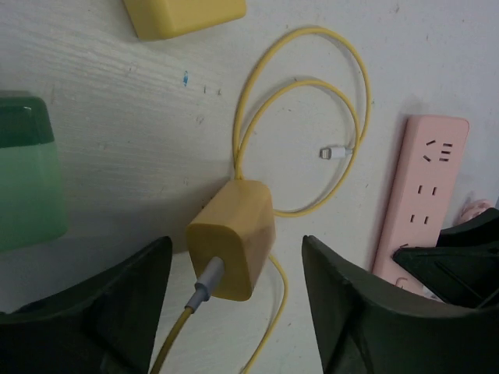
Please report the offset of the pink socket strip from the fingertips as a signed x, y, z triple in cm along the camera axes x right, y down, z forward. [16.1, -6.4, 10.9]
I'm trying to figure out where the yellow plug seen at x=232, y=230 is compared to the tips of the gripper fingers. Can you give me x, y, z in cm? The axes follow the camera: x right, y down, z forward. [0.0, -0.9, -3.2]
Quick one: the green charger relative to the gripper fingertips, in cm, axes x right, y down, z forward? [-5.8, -1.6, -5.8]
